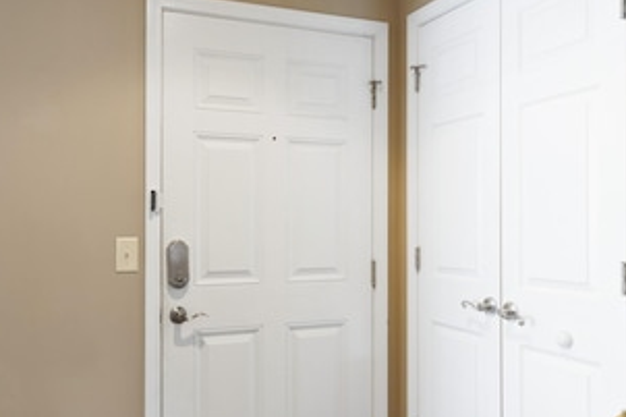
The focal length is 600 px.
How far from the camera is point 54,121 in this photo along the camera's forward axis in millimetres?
2003

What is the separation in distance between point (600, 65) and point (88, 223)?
1.69 meters

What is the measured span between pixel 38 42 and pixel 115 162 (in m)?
0.48

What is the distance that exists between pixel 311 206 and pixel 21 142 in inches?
44.2

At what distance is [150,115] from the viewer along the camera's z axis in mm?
2142

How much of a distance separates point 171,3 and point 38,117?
65 cm

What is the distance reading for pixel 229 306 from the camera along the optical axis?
2277 millimetres

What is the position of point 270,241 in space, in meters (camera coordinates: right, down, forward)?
(-0.18, 0.13, 2.36)

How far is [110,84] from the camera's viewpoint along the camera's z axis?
6.87 feet

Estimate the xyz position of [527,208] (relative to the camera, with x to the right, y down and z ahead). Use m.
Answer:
(0.69, 0.00, 2.02)

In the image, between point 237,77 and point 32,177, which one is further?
point 237,77

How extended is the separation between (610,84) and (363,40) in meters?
1.10

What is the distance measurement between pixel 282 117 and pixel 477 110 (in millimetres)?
733

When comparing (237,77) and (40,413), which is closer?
(40,413)

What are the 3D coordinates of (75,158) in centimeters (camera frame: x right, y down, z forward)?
(-84, -18, 203)

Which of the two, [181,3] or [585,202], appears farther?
[181,3]

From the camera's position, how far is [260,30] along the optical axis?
2.36m

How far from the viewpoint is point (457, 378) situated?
232 centimetres

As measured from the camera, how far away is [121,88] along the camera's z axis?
211 cm

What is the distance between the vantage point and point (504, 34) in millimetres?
2126

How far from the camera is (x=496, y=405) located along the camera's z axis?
2.14 metres
